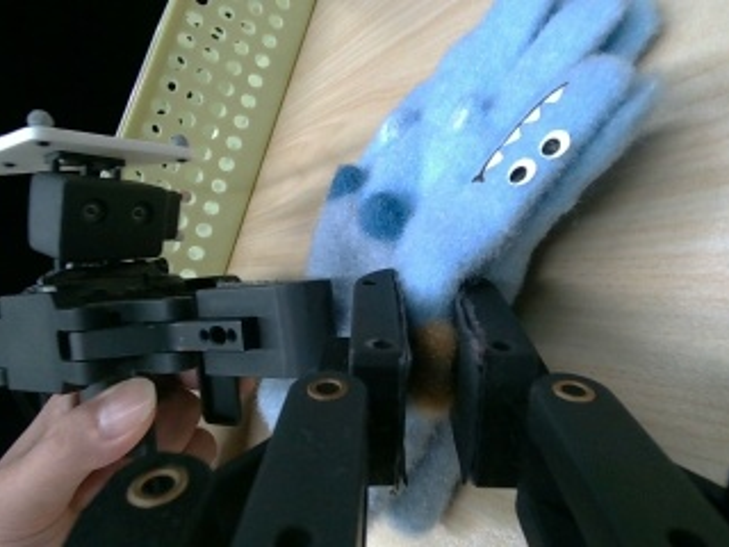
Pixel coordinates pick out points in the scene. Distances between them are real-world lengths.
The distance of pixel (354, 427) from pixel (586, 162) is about 5.7 centimeters.
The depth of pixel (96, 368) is 13.3 centimeters.
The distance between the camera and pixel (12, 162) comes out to 17.9 centimeters.
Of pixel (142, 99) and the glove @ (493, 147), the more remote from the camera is pixel (142, 99).
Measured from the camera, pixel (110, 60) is 95.4 centimeters away.
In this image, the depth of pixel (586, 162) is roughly 8.1 centimeters.
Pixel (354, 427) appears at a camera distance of 5.8 centimeters.
